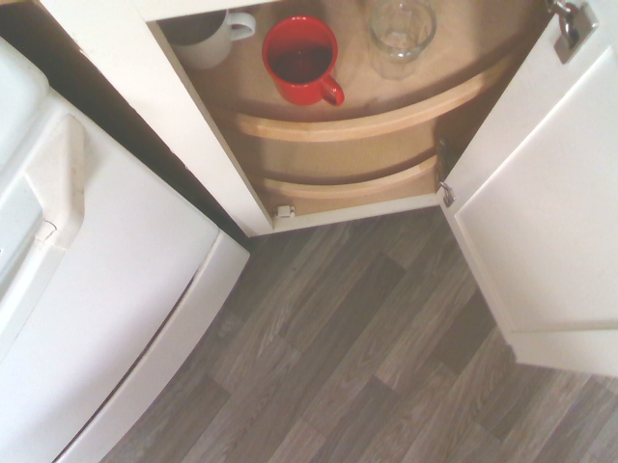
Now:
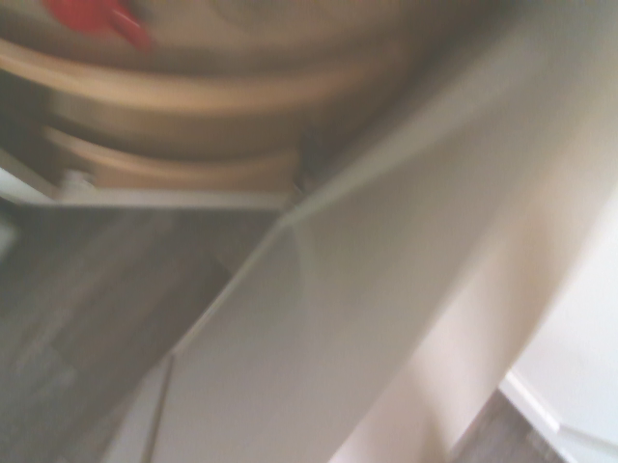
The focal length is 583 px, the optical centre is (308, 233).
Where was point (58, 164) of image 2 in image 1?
[272, 204]
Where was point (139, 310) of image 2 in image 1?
[337, 303]
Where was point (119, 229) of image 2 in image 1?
[314, 245]
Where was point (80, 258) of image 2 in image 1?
[290, 270]
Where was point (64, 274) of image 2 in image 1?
[281, 283]
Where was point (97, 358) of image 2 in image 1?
[312, 342]
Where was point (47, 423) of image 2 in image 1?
[285, 394]
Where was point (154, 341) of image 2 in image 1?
[352, 326]
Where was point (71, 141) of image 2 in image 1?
[279, 183]
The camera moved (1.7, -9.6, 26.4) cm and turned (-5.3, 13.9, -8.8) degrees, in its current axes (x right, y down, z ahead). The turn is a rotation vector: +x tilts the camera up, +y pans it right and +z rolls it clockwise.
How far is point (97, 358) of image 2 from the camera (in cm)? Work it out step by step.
Match in image 1: (312, 342)
Lens distortion: small
Corrected for the turn = (312, 342) rotated by (5.3, -13.9, 8.8) degrees = (156, 278)
Parallax in y = 278 - 358 = -80 px
Pixels from centre = 278 - 233 = 45 px
Depth = (focal length · move down - pixels from centre · move ahead) / parallax = (583 · (-9.6) - 45 · 26.4) / (-80) = (-5596.8 - 1188) / (-80) = -6784.8 / (-80) = 84.8 cm
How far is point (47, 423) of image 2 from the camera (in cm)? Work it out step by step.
Match in image 1: (285, 394)
Lens distortion: small
Corrected for the turn = (285, 394) rotated by (5.3, -13.9, 8.8) degrees = (120, 326)
Parallax in y = 326 - 423 = -97 px
Pixels from centre = 326 - 233 = 93 px
Depth = (focal length · move down - pixels from centre · move ahead) / parallax = (583 · (-9.6) - 93 · 26.4) / (-97) = (-5596.8 - 2455.2) / (-97) = -8052 / (-97) = 83.0 cm
